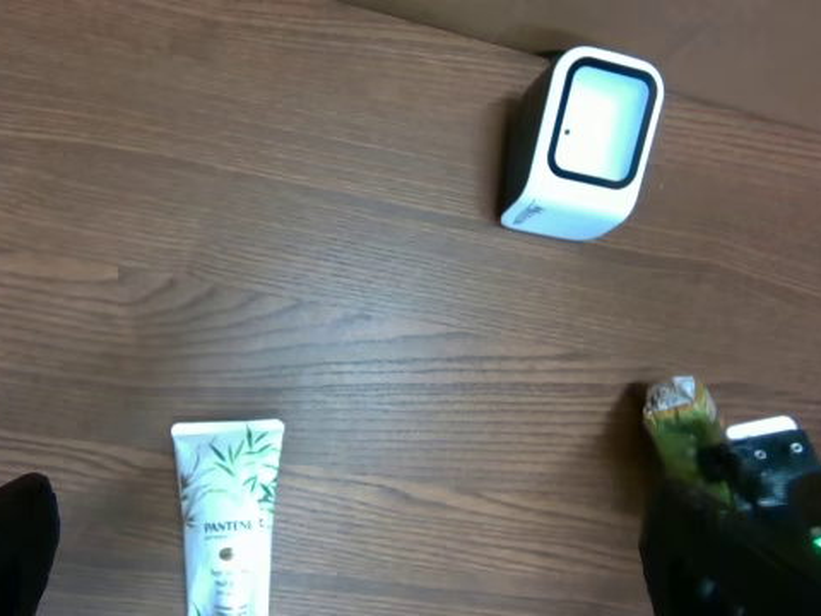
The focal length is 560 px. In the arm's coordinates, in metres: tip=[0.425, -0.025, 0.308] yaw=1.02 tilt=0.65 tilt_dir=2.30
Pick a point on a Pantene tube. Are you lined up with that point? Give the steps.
Pantene tube: pixel (228, 450)
Where the gripper would land if lowered vertically: (248, 424)
Error right in the image ≈ -0.014 m
Error up in the image ≈ -0.018 m
Image right, in the arm's axes = (cos(yaw), sin(yaw)) = (cos(1.02), sin(1.02)) = (0.523, 0.852)
Image up, in the arm's axes = (-sin(yaw), cos(yaw)) = (-0.852, 0.523)
Move = error right × image right + error up × image up = -0.014 × (0.523, 0.852) + (-0.018) × (-0.852, 0.523) = (0.008, -0.021) m
Target = tip + move = (0.425, -0.025) + (0.008, -0.021) = (0.433, -0.046) m
Distance to move = √(0.008² + (-0.021)²) = 0.022 m
Lined up (within 0.02 m)? 0.022 ≥ 0.02, so no
